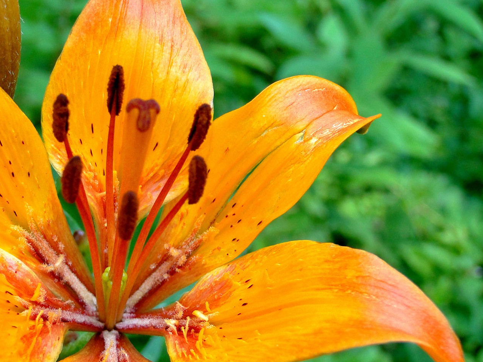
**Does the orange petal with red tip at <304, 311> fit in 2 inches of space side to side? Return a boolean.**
true

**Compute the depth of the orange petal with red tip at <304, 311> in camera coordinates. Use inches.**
approx. 6 inches

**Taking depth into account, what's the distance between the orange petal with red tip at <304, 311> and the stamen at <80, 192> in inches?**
approx. 2 inches

